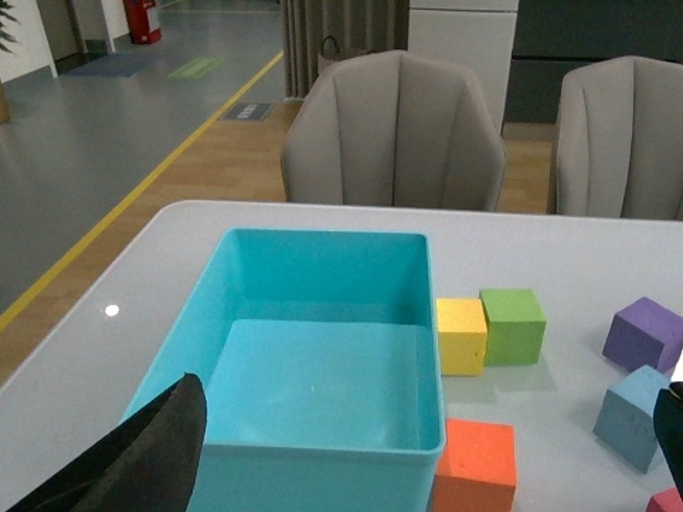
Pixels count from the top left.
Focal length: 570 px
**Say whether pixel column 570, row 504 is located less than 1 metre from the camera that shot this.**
Yes

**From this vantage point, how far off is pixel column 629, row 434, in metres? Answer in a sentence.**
Pixel column 629, row 434 sits 0.47 metres from the camera.

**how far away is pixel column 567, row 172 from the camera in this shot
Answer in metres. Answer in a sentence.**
From the lens, pixel column 567, row 172 is about 1.03 metres away.

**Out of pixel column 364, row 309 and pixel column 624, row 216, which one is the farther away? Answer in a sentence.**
From the camera's viewpoint, the farther of pixel column 364, row 309 and pixel column 624, row 216 is pixel column 624, row 216.

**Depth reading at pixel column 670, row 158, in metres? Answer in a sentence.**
Looking through the camera, pixel column 670, row 158 is about 1.03 metres away.

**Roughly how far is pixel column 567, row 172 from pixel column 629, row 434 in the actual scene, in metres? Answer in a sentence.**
From pixel column 567, row 172 to pixel column 629, row 434 it is 0.66 metres.

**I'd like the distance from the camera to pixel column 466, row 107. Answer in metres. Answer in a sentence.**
From where the picture was taken, pixel column 466, row 107 is about 0.98 metres away.

